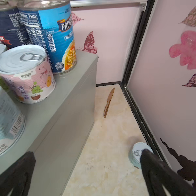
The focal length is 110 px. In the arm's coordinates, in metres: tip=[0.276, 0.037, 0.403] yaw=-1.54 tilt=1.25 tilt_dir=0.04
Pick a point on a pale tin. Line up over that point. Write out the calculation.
Pale tin: at (134, 157)
Where the gripper would land: (90, 195)
Error right in the picture ≈ 0.163 m
Error up in the picture ≈ 0.089 m
Picture right, in the arm's axes = (cos(yaw), sin(yaw)) = (cos(-1.54), sin(-1.54)) = (0.031, -1.000)
Picture up, in the arm's axes = (-sin(yaw), cos(yaw)) = (1.000, 0.031)
Move = error right · picture right + error up · picture up = 0.163 · (0.031, -1.000) + 0.089 · (1.000, 0.031) = (0.094, -0.160) m
New position = tip + move = (0.276, 0.037) + (0.094, -0.160) = (0.370, -0.123) m
Length of the move = √(0.094² + (-0.160)²) = 0.186 m
Lined up before the move (within 0.02 m)? 0.186 ≥ 0.02, so no
